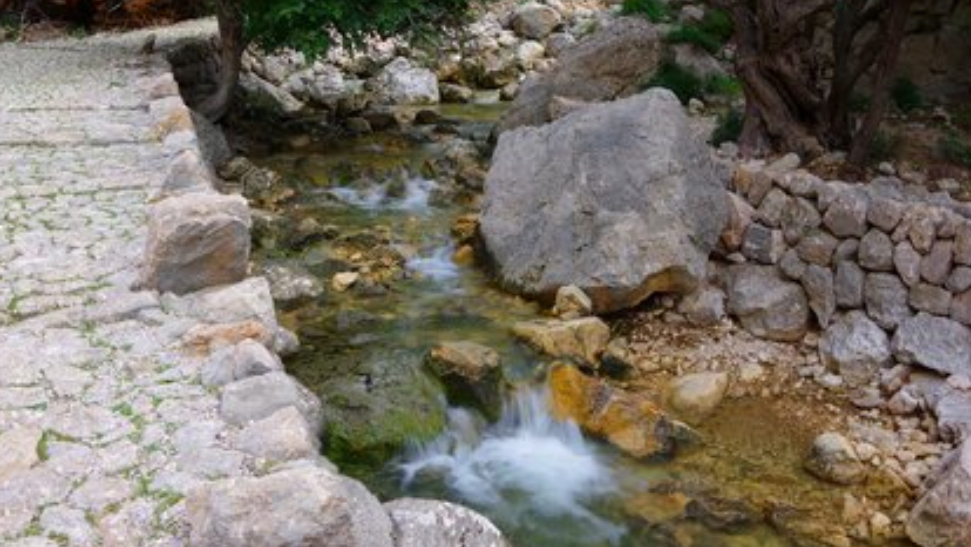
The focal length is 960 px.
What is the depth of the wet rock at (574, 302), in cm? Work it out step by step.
Endpoints: (551, 307), (592, 307)
Physical size ≈ 33.1 cm
Size in the image = 592 - 551 = 41 px
Distance from the camera = focal length × physical size / size in the image = 960 × 33.1 / 41 = 775.0 cm
